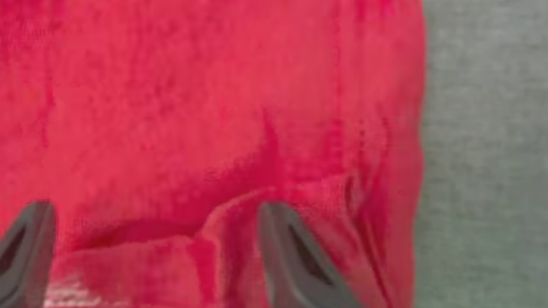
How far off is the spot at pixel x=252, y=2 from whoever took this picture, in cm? 12.7 centimetres
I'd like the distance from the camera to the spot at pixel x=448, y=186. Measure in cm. 11.8 centimetres
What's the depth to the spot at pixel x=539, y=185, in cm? 11.7 centimetres
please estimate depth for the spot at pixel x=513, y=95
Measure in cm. 12.1 centimetres
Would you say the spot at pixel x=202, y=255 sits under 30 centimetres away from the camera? Yes
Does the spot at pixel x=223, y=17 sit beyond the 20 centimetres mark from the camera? No
